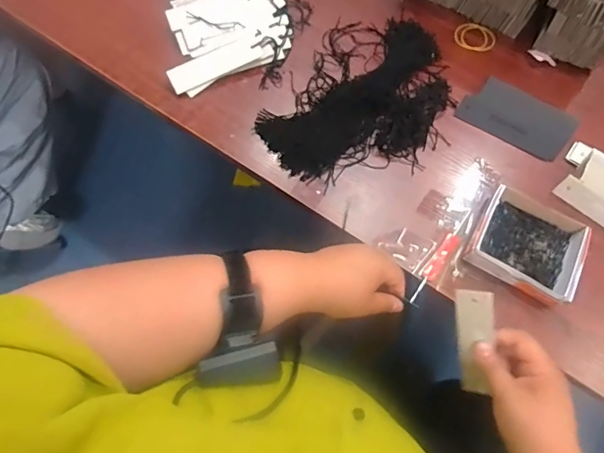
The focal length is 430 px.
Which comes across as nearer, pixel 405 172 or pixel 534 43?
pixel 405 172

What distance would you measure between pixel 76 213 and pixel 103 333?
1.04 m

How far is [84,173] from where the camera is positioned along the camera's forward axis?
129.4cm

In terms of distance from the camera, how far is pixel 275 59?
59.9cm

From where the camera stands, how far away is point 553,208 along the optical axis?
1.743 feet

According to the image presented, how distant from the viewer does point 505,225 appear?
0.51 m

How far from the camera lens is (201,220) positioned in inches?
50.24

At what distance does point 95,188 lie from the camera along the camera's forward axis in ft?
4.25

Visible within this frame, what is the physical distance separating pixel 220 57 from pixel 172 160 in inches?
30.74

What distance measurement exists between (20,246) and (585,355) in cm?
112.5

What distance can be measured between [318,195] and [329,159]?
0.05m

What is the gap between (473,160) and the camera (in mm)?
554

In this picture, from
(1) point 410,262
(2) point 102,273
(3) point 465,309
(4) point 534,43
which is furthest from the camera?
(4) point 534,43

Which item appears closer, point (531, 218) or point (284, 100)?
point (531, 218)

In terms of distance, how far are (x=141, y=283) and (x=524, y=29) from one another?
24.74 inches

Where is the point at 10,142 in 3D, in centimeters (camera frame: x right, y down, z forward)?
(-60.8, -17.5, 90.2)

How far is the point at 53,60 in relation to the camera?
130.7 cm

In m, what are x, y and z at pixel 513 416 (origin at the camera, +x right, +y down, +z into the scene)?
(0.184, 0.165, 0.379)

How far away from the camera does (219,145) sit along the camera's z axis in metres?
0.54

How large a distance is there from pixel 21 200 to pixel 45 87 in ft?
0.84

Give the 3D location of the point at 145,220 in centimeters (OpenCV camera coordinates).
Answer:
(-46.3, -1.8, 128.6)

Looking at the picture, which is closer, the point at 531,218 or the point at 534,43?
the point at 531,218

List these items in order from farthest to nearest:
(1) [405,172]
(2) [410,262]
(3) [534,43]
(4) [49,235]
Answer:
(4) [49,235] → (3) [534,43] → (1) [405,172] → (2) [410,262]
